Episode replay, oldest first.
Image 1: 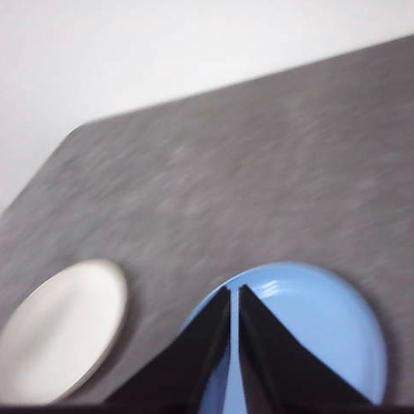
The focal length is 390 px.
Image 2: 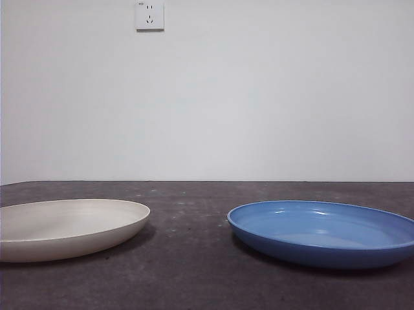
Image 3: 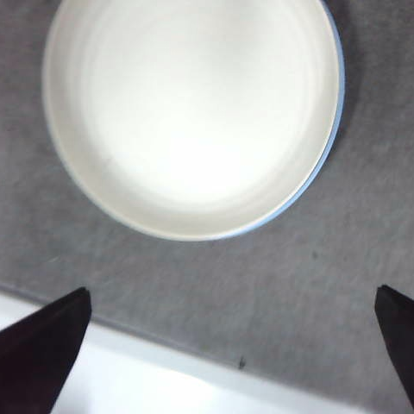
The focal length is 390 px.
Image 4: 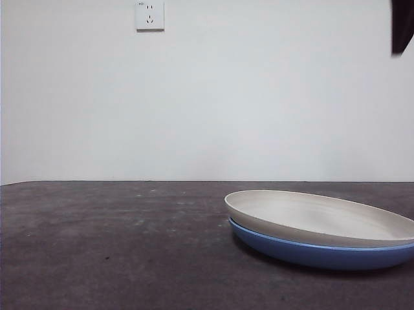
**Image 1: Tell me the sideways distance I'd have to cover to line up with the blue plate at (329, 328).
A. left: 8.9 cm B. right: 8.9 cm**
B

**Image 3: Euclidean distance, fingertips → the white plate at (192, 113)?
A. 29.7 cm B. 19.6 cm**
B

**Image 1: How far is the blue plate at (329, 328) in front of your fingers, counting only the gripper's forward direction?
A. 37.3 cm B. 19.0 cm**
B

